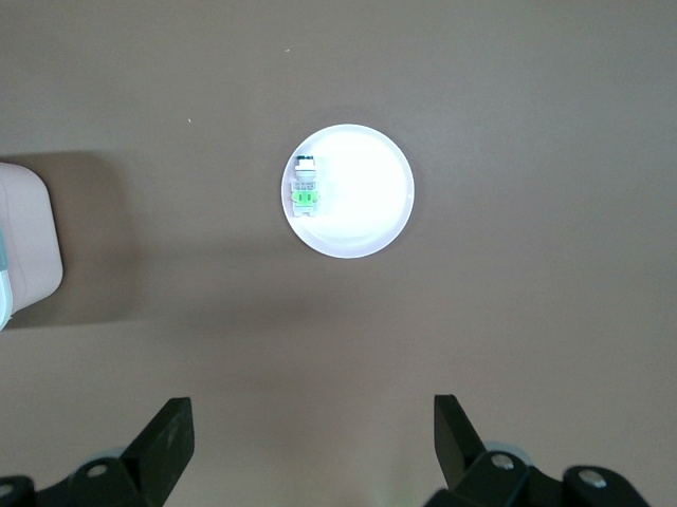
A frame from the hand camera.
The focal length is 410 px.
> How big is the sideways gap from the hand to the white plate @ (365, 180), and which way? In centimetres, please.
Right: 4.9 centimetres.
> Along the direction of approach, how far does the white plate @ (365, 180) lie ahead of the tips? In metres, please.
0.430 metres.
